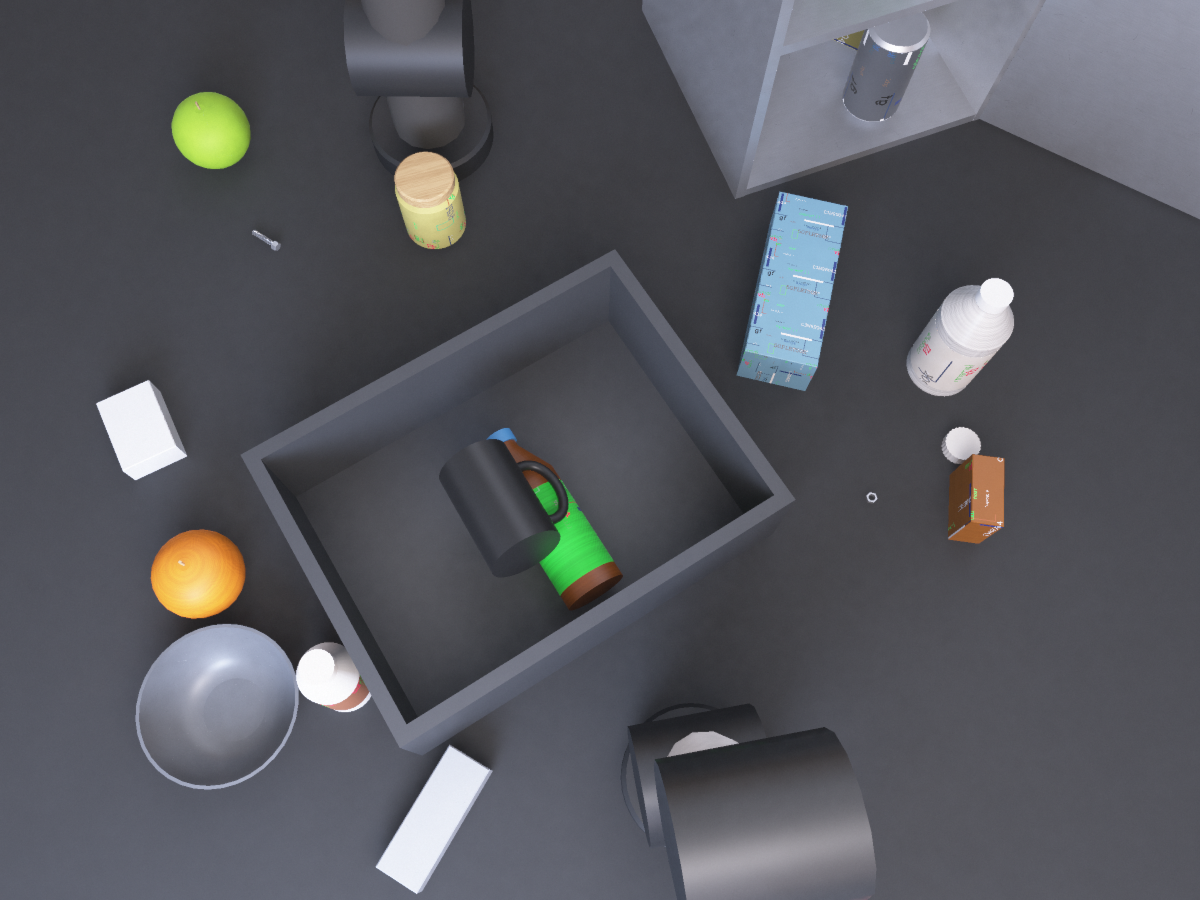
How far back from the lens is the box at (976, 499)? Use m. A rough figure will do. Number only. 0.97
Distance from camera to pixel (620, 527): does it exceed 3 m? nope
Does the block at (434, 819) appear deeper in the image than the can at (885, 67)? nope
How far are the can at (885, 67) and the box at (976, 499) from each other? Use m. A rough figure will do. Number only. 0.47
